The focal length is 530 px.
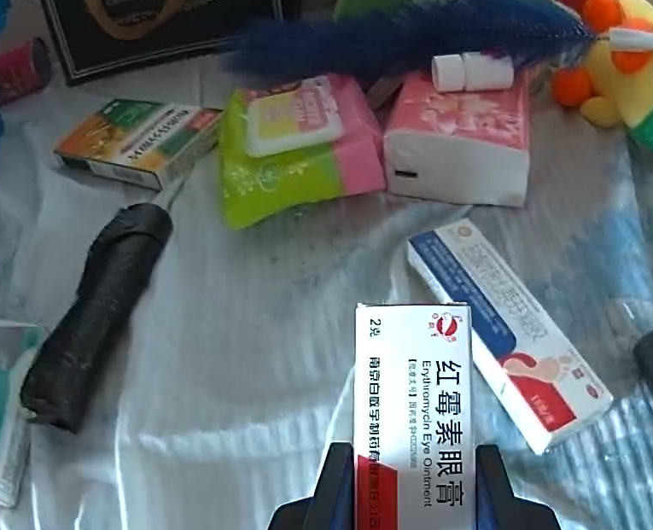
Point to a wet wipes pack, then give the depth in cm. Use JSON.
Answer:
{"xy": [295, 138], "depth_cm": 33.1}

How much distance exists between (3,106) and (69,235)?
0.358 metres

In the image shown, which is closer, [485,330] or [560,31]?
[485,330]

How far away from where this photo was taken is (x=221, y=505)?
22.0 cm

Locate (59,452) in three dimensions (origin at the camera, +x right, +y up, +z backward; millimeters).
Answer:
(-146, -93, -242)

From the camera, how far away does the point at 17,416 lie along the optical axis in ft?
0.802

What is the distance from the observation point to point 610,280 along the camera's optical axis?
0.909 feet

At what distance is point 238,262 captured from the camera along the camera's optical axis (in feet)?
1.049

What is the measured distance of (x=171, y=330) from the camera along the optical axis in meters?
0.284

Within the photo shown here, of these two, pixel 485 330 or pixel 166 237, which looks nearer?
pixel 485 330

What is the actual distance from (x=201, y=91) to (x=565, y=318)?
15.07 inches

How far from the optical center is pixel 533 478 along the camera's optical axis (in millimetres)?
209

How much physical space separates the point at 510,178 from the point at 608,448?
0.561 ft

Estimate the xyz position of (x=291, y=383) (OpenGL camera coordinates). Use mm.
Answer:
(-18, -58, -259)

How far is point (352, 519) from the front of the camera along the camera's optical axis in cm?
9.8

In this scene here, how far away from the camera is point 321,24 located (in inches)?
15.83

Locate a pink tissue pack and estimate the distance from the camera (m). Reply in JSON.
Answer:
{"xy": [459, 140], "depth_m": 0.301}

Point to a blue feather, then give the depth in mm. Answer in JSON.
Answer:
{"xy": [409, 29], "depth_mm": 353}

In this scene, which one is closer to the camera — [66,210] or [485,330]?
[485,330]

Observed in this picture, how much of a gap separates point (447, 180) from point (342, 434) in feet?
0.570
